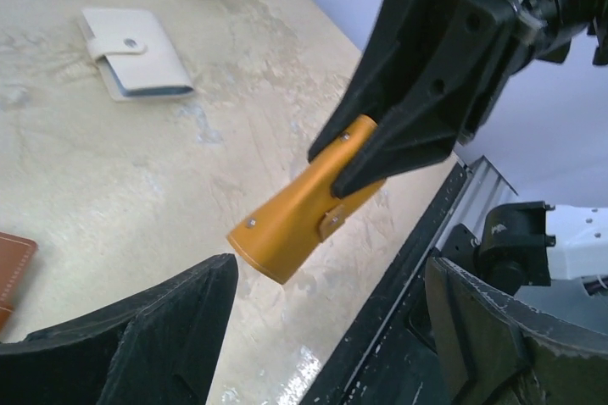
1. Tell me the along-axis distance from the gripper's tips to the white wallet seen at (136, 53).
Roughly 10.7 in.
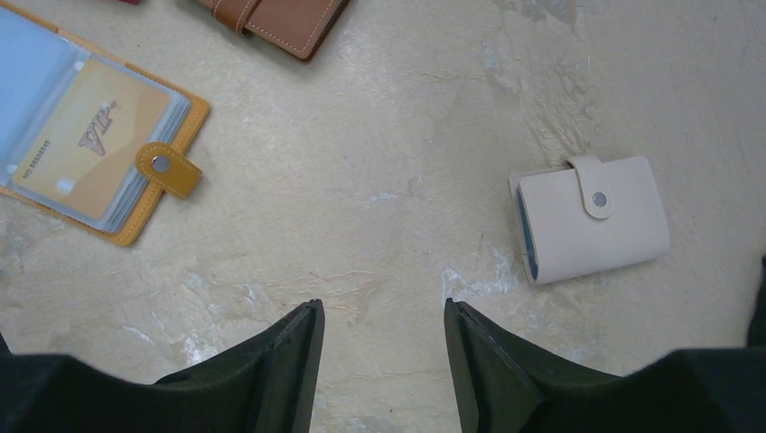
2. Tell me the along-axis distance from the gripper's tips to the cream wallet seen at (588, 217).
Roughly 4.4 in.
